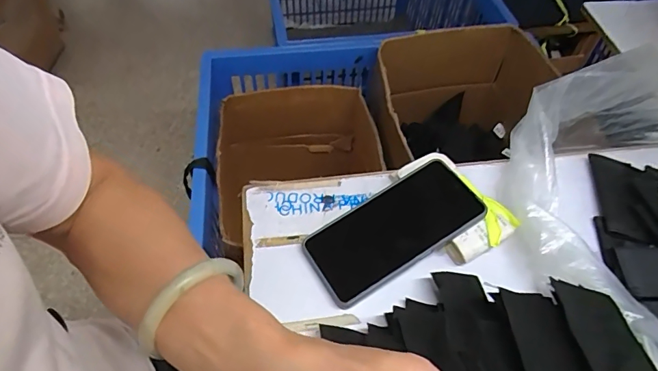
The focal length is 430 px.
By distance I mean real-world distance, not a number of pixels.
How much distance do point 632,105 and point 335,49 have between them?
0.719 metres

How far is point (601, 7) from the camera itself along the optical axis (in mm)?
824

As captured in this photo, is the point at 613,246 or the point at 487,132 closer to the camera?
the point at 613,246

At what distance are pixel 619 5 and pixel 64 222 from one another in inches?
38.91

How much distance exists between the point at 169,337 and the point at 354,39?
0.945 metres

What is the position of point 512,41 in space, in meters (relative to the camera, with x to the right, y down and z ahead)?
(0.440, -0.345, 1.039)

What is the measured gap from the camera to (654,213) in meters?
0.433

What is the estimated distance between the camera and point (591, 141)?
51.9 centimetres

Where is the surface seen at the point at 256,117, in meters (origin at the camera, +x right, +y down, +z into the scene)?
(-0.176, -0.164, 1.047)

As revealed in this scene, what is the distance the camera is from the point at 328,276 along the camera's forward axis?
0.395 meters

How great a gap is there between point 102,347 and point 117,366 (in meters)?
0.023

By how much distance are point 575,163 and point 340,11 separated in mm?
1447

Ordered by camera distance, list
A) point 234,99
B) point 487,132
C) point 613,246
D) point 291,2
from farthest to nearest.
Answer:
point 291,2 > point 487,132 > point 234,99 > point 613,246

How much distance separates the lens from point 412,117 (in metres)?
1.221

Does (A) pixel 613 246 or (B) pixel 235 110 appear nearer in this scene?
(A) pixel 613 246

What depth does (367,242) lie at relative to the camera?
1.349 ft

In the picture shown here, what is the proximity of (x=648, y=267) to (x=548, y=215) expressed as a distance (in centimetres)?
9.9

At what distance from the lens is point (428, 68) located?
110.6 cm

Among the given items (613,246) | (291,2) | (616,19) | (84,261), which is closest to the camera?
(84,261)

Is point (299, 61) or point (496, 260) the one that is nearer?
point (496, 260)

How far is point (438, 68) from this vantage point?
111.5 centimetres

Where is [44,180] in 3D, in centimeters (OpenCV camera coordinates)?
(-16.7, -0.3, 25.4)

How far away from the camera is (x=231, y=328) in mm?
216
